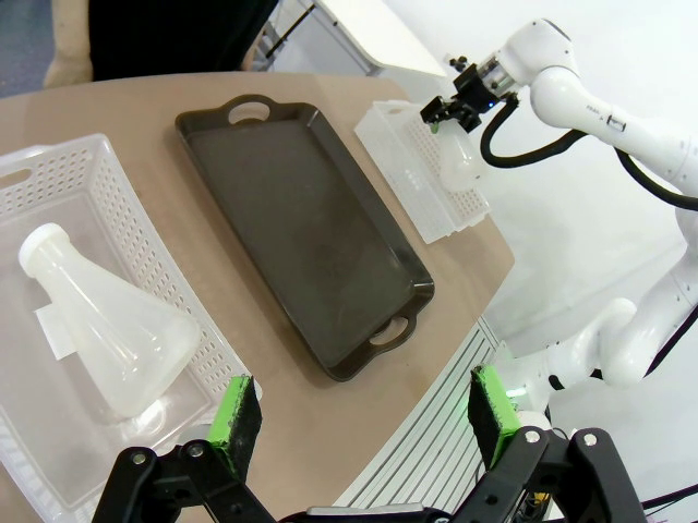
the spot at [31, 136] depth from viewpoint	32.0cm
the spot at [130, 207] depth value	31.4cm
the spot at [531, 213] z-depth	148.8cm
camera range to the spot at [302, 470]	37.9cm
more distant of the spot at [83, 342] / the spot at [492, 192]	the spot at [492, 192]
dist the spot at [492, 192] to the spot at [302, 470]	146.7cm
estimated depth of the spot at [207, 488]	7.9cm
